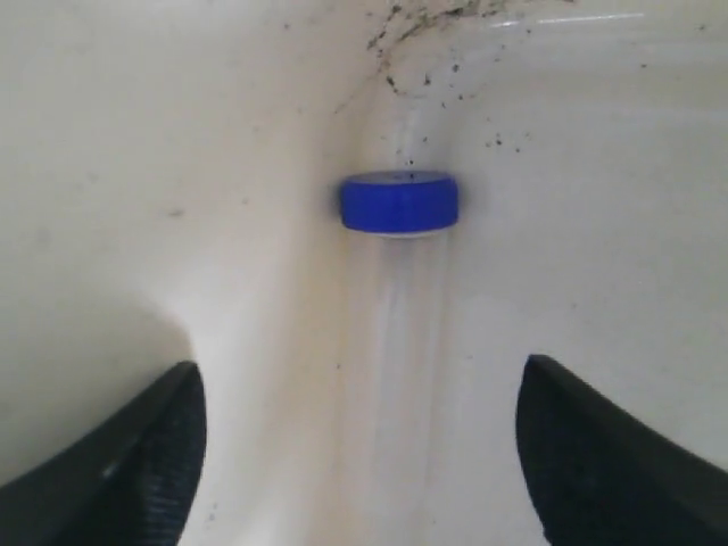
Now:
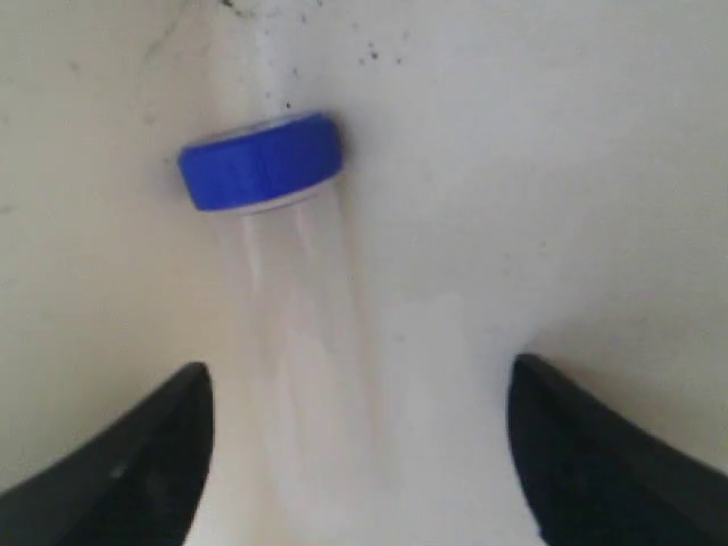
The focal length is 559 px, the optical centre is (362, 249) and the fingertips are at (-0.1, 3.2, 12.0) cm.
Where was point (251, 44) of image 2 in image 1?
[397, 114]
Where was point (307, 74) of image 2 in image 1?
[434, 143]
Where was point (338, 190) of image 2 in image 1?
[450, 236]
